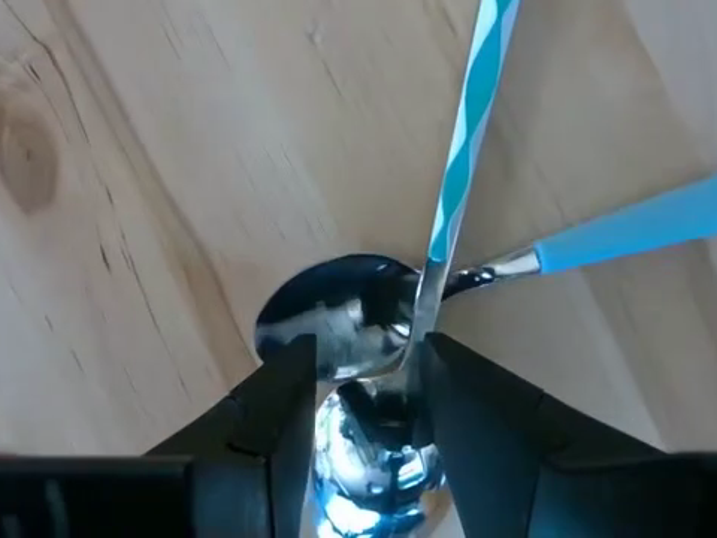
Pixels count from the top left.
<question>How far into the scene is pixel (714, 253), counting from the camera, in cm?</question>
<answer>11.4 centimetres</answer>
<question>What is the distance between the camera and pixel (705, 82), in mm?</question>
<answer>114 millimetres</answer>
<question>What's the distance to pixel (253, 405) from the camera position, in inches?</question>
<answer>2.7 inches</answer>
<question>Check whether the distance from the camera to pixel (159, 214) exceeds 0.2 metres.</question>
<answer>no</answer>
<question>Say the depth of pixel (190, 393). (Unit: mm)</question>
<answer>116 millimetres</answer>
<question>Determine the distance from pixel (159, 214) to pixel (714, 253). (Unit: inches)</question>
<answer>5.1 inches</answer>
